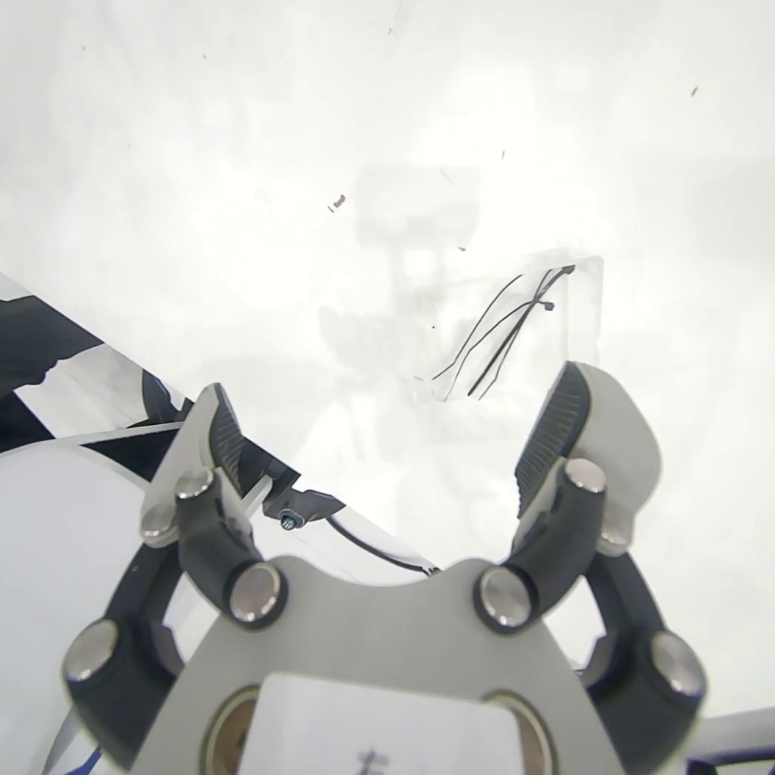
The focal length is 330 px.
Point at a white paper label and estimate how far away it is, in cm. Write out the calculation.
Pixel: (311, 725)
Edges: (252, 724), (517, 724)
Apparent size = 517 − 252 = 265 px
Physical size ≈ 3.5 cm
Depth = focal length × physical size ÷ apparent size = 330 × 3.5 ÷ 265 = 4.4 cm
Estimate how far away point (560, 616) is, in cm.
28.2
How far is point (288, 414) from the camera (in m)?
0.263
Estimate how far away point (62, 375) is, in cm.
138.1
